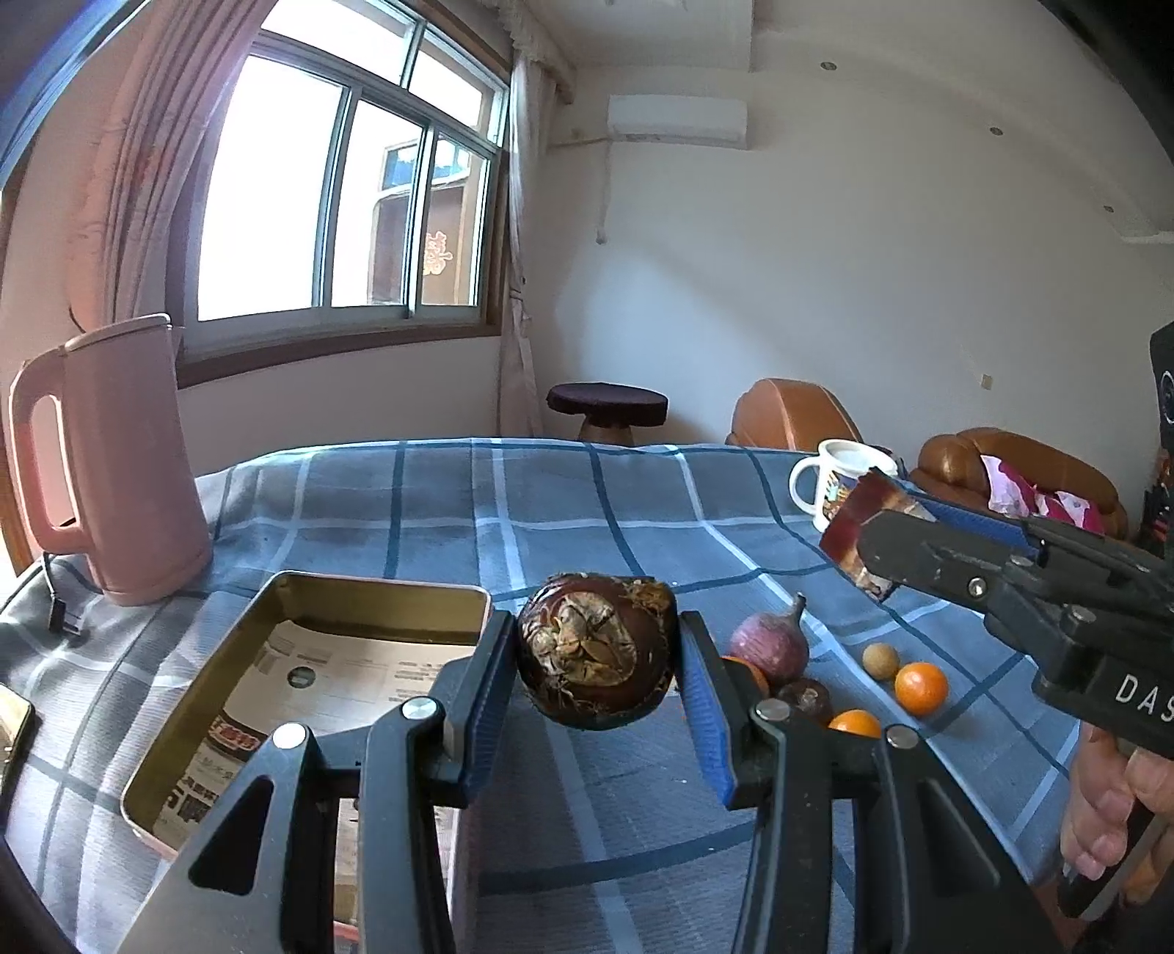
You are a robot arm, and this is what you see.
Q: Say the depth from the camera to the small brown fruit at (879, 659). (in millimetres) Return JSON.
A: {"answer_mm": 255}
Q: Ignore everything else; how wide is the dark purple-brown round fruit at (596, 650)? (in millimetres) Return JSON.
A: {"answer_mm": 39}
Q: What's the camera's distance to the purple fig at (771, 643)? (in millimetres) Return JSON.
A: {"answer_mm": 240}
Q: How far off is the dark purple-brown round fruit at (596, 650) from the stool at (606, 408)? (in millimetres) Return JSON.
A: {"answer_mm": 2110}
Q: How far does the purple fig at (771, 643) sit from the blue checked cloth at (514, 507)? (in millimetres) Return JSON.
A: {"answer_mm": 276}
